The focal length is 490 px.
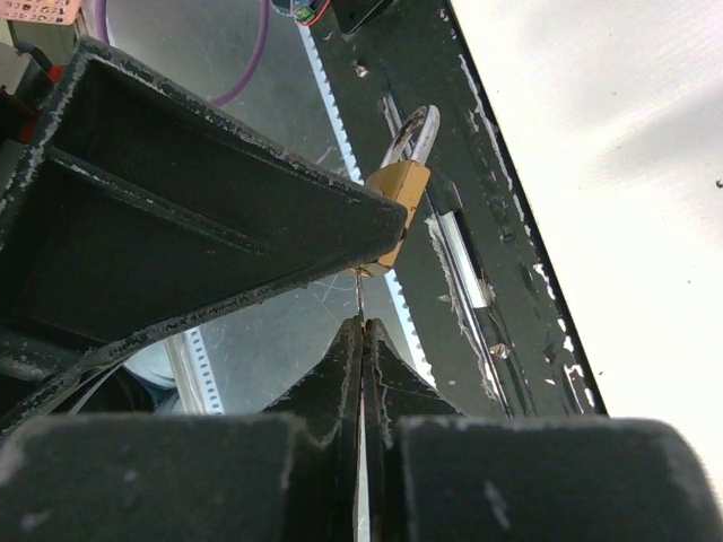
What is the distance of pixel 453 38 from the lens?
0.318m

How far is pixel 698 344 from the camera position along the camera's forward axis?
0.249m

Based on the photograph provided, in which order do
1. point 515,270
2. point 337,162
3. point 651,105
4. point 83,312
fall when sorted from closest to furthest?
point 83,312, point 651,105, point 515,270, point 337,162

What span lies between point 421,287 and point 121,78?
0.941 ft

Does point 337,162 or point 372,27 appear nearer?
point 372,27

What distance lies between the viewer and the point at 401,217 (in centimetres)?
12.7

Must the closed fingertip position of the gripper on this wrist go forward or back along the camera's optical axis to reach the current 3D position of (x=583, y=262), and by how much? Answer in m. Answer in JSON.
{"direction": "forward", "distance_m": 0.134}

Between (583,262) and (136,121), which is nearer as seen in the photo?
(136,121)

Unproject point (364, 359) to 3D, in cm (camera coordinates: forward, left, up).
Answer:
(10.9, -0.1, -2.0)

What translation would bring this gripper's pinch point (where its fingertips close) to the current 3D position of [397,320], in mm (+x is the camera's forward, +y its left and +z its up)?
(241, -28, -22)

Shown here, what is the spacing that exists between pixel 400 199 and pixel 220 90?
1.452 ft

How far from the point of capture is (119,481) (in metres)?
0.032

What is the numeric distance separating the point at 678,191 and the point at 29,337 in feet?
0.906

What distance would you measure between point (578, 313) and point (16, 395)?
276 mm

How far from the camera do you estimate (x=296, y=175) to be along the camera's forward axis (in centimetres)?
11.9

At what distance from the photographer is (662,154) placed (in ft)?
0.810

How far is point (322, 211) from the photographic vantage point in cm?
12.1

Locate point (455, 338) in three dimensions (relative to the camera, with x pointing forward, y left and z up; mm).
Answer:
(351, -68, -48)

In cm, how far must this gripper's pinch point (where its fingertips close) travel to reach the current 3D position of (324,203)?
4.5

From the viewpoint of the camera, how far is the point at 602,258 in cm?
27.5

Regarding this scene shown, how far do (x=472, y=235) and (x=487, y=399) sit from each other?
11.5 cm

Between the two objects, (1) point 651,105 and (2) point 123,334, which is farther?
(1) point 651,105

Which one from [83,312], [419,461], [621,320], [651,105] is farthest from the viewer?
[621,320]

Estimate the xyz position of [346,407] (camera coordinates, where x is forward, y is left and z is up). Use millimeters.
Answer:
(82, 2, -23)

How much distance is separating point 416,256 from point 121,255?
27.4 cm

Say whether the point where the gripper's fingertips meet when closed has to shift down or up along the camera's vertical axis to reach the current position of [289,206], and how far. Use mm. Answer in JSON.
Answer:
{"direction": "up", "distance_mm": 33}

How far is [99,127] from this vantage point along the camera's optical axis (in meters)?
0.104
